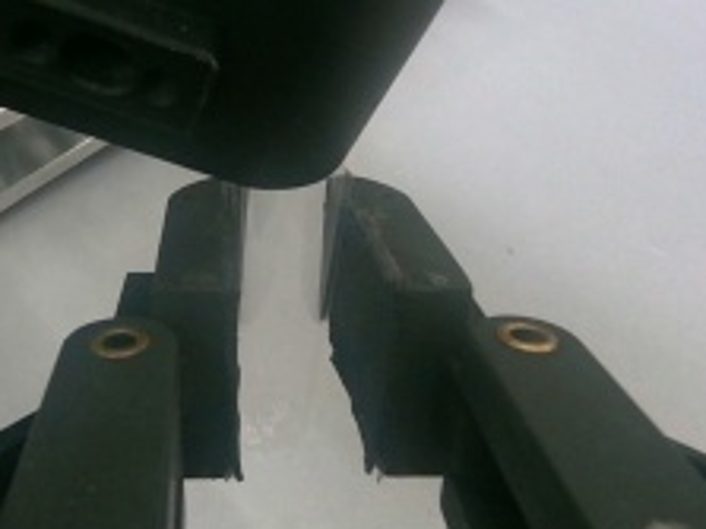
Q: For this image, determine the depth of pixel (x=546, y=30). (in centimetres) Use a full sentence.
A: Pixel (x=546, y=30) lies at roughly 29.2 centimetres from the camera.
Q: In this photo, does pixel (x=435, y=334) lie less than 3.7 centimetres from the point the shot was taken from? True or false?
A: False.
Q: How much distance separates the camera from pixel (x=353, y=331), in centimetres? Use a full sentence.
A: Along the camera's viewing axis, pixel (x=353, y=331) is 9.0 centimetres out.
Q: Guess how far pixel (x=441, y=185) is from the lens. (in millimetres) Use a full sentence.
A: In this image, the depth of pixel (x=441, y=185) is roughly 236 millimetres.
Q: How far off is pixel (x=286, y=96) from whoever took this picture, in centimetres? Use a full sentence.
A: The camera sees pixel (x=286, y=96) at a depth of 6.0 centimetres.
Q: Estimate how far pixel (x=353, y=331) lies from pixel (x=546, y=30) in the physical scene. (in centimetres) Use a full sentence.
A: From pixel (x=546, y=30) to pixel (x=353, y=331) it is 23.9 centimetres.
